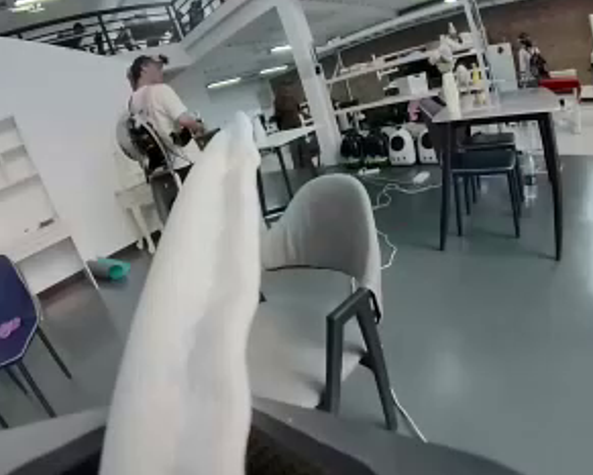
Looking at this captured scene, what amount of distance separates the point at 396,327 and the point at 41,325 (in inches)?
105.26

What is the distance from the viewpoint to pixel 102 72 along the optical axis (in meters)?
2.718

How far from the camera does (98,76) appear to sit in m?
2.679

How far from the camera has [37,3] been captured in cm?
405.0

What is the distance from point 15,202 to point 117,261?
118.7 centimetres

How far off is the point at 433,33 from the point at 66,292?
789.7 centimetres

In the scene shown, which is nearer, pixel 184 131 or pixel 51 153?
pixel 184 131

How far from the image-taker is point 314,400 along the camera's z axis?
610mm

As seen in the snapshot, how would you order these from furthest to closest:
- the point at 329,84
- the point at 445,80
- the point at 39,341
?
the point at 329,84 > the point at 39,341 > the point at 445,80

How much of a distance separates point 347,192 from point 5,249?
2.983 metres

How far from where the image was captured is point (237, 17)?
160.25 inches

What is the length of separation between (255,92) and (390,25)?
4.265 m

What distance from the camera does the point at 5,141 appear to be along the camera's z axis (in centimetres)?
197.0

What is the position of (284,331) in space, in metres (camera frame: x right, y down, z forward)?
(-0.027, 0.257, 0.837)

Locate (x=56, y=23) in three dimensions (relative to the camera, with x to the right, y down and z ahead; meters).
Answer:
(-3.531, -3.513, 3.290)

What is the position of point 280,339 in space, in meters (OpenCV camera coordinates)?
(-0.036, 0.271, 0.804)

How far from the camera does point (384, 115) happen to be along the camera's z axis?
3.979 meters

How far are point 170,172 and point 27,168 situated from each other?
1.687m

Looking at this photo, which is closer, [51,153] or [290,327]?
[290,327]

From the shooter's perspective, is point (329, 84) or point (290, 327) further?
point (329, 84)

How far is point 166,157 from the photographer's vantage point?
6.386ft

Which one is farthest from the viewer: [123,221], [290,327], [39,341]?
[123,221]

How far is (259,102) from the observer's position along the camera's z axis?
6.921 meters
